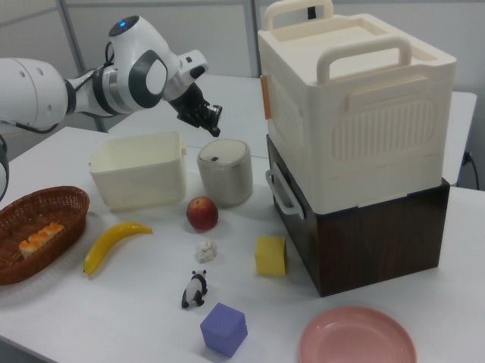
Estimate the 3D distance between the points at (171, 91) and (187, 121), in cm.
15.0
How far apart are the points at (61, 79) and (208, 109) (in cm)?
39.8
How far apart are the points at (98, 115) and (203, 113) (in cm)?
24.0
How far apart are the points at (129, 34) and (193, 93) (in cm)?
19.8
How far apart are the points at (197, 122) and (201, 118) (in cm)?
3.0
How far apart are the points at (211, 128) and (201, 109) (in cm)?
8.0
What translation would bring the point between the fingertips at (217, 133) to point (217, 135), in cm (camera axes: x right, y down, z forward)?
0.1, 0.7, -1.1
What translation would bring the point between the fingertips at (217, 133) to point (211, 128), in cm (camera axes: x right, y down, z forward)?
-1.3, -0.8, -3.3
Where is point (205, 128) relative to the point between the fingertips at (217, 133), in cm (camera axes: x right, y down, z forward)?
-2.6, -0.9, -3.2
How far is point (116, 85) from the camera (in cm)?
85.1
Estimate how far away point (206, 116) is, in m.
1.064
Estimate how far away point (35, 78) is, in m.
0.647
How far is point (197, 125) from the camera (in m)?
1.109
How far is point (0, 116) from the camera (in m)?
0.611
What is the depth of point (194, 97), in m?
1.007
